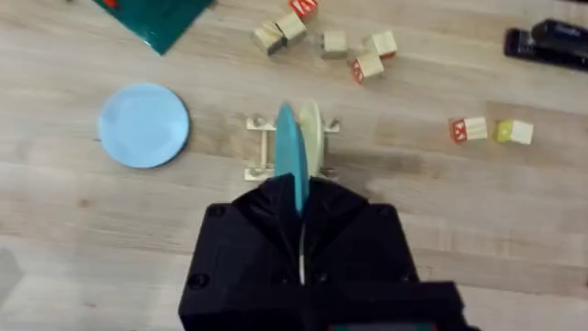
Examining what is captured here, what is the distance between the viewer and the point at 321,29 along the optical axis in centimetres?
48.3

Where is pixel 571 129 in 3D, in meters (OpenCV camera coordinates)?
(0.418, -0.054, 0.499)

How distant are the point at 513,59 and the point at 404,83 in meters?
0.18

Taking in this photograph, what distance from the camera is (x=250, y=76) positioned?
1.546 feet

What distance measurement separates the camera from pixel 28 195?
44.0 centimetres

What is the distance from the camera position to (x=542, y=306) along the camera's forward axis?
47.8 cm

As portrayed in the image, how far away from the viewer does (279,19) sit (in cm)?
44.9

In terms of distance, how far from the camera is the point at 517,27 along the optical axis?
504mm

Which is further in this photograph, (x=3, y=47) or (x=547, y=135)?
(x=547, y=135)

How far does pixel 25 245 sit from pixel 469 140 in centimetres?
61.6

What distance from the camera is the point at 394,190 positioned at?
47.4cm

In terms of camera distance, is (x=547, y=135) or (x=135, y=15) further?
(x=547, y=135)

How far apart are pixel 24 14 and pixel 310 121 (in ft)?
1.37

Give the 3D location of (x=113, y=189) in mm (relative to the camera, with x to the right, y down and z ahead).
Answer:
(-237, 32, 447)

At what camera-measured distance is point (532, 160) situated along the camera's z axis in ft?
1.61

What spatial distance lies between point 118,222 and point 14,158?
0.16 meters

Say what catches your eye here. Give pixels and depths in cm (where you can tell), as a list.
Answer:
- teal plate [288, 158]
- dish rack [266, 147]: 46.5 cm
